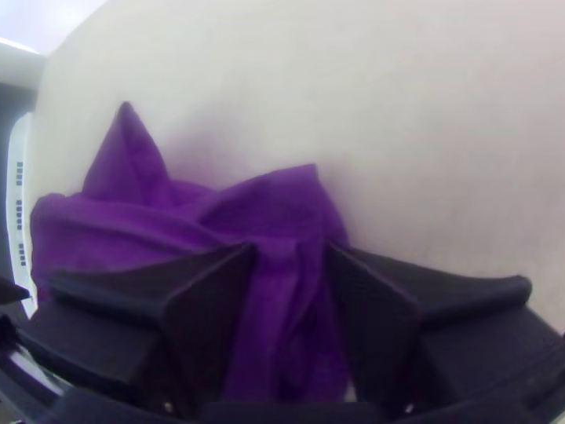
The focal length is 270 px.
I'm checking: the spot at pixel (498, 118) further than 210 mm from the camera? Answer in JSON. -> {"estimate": false}
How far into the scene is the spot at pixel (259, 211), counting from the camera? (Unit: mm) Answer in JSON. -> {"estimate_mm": 126}
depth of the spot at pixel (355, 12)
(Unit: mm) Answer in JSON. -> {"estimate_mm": 120}
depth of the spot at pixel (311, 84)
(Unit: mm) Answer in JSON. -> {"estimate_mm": 134}
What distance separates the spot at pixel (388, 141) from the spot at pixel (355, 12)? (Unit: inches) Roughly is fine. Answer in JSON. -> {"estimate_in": 3}
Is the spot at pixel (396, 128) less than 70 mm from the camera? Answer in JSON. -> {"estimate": false}
